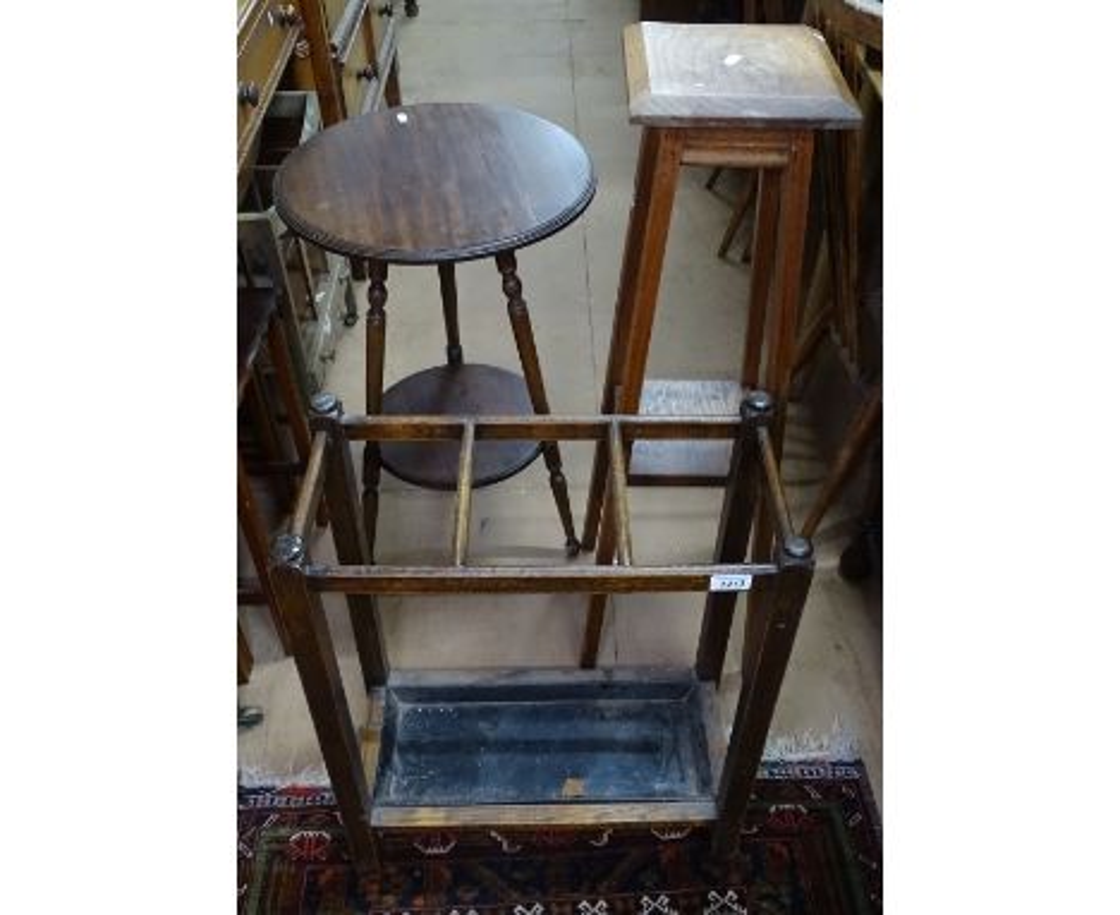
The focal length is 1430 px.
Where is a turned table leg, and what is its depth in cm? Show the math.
Pixel: (537, 389)
Endpoints: (503, 252), (575, 554)
Size in pixels = sqrt((575 - 503)^2 + (554 - 252)^2) = 310 px
True size: about 52.8 cm
Distance from the camera = focal length * true size / size in pixels = 1430 * 52.8 / 310 = 243.6 cm
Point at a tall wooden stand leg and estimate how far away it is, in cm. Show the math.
Pixel: (637, 295)
Endpoints: (589, 544), (666, 132)
Size in pixels = sqrt((666 - 589)^2 + (544 - 132)^2) = 419 px
True size: about 62.6 cm
Distance from the camera = focal length * true size / size in pixels = 1430 * 62.6 / 419 = 213.6 cm
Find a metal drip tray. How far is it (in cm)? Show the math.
Pixel: (544, 741)
Endpoints: (381, 746), (707, 734)
Size in pixels = sqrt((707 - 381)^2 + (746 - 734)^2) = 326 px
True size: about 52.2 cm
Distance from the camera = focal length * true size / size in pixels = 1430 * 52.2 / 326 = 229.0 cm
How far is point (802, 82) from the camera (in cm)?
203.4
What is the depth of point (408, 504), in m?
2.85
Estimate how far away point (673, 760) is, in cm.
225.8
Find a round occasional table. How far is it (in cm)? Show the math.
Pixel: (443, 223)
Endpoints: (420, 108), (472, 482)
Size in pixels = sqrt((472 - 420)^2 + (482 - 108)^2) = 378 px
True size: about 61.4 cm
Distance from the camera = focal length * true size / size in pixels = 1430 * 61.4 / 378 = 232.3 cm
